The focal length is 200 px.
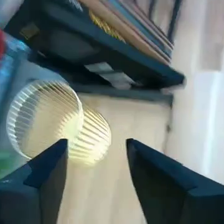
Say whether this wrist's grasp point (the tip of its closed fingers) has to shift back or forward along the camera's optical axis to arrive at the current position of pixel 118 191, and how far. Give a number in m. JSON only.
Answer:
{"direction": "forward", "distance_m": 0.136}

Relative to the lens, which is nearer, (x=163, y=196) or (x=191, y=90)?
(x=163, y=196)

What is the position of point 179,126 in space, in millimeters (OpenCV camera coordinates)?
(121, 27, 390)

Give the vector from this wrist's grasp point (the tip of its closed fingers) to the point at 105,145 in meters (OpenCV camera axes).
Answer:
(-0.002, 0.023, 0.152)

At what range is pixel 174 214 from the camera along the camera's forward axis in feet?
0.208

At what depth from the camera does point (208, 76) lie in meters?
0.399

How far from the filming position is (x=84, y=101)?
28.1cm

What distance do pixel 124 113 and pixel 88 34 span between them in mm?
108

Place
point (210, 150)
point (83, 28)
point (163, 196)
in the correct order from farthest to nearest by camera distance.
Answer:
point (210, 150)
point (83, 28)
point (163, 196)

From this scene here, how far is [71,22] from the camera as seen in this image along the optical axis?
0.227m

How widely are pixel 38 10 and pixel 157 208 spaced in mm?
228

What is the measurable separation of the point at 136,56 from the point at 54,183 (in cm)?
23.5

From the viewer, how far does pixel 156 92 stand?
267 mm

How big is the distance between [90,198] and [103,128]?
9.0cm

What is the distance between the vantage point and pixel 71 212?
0.819 ft

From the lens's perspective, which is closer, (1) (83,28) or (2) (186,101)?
(1) (83,28)

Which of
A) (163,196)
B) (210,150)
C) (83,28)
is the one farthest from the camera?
(210,150)

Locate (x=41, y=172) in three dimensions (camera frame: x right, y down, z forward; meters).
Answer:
(-0.024, 0.020, 0.065)

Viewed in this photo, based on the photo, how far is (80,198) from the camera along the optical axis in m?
0.252

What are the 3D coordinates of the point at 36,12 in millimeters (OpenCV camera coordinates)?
(-87, -115, 221)

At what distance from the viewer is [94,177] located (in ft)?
0.837

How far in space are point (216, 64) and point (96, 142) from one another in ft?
0.922

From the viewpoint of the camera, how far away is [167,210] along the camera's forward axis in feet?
0.220

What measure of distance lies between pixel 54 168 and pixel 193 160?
1.135 feet

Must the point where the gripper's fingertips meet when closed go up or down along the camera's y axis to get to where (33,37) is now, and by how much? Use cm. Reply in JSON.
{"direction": "up", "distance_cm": 12.5}

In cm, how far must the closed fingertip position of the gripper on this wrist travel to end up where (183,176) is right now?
5.2

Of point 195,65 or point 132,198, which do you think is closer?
point 132,198
